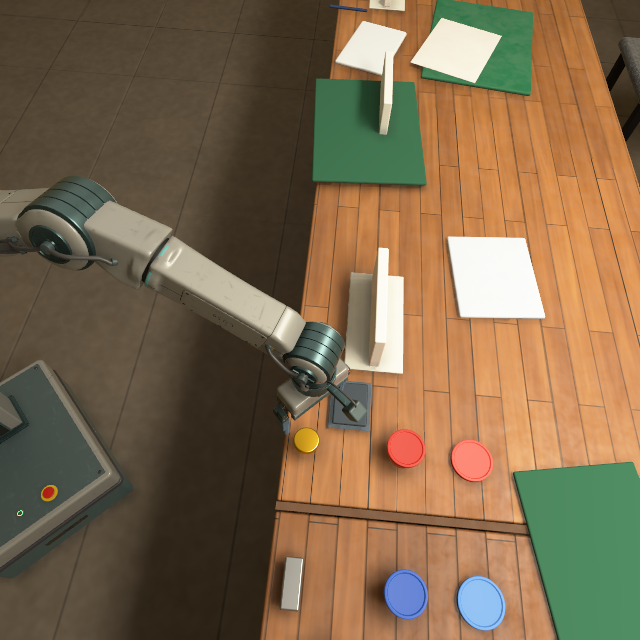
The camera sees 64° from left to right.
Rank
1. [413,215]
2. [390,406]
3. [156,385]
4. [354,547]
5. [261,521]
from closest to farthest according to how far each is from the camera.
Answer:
[354,547]
[390,406]
[413,215]
[261,521]
[156,385]

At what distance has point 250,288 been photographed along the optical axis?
26.39 inches

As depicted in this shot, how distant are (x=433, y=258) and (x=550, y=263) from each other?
32.0 centimetres

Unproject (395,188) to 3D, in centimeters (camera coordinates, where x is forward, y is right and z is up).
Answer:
(150.7, 22.4, 39.1)

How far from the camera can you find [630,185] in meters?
1.541

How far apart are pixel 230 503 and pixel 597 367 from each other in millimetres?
1240

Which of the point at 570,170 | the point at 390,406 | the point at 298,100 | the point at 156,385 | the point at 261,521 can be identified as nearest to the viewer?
the point at 390,406

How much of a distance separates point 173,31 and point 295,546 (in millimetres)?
3245

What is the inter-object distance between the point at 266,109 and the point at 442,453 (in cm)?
232.5

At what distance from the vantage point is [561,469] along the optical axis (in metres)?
1.088

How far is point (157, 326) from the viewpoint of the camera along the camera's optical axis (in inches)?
83.22

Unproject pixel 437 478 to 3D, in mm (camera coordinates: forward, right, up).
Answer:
(1083, 251, -339)

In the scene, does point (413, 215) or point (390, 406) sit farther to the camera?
point (413, 215)

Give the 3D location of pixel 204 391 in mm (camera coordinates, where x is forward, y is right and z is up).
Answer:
(1975, -450, -278)

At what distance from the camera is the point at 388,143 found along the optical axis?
5.158 ft

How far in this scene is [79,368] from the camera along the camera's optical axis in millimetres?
2009

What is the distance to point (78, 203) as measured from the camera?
62.3 cm

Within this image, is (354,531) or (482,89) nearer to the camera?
(354,531)

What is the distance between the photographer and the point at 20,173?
2.528m

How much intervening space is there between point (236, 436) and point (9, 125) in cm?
215.0

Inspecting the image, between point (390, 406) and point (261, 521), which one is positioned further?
point (261, 521)

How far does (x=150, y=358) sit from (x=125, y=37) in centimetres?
224.7

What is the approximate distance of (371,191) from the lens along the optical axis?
149.8 centimetres
